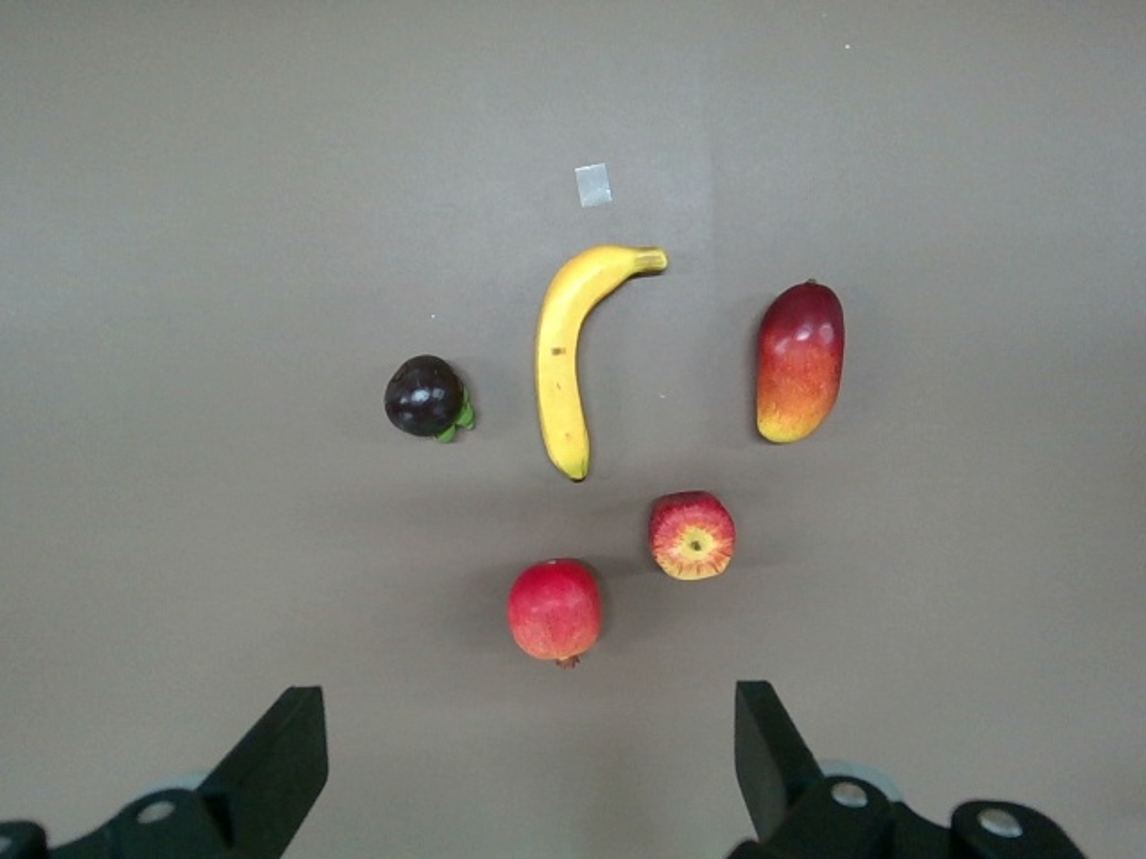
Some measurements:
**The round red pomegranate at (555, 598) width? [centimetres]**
About 7.3 cm

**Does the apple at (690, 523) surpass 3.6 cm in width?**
Yes

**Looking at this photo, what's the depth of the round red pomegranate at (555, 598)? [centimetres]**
About 53.6 cm

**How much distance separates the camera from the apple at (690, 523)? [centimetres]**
About 52.3 cm

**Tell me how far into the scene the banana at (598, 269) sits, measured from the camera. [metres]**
About 0.516 m

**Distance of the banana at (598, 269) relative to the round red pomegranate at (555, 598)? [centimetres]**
About 25.2 cm

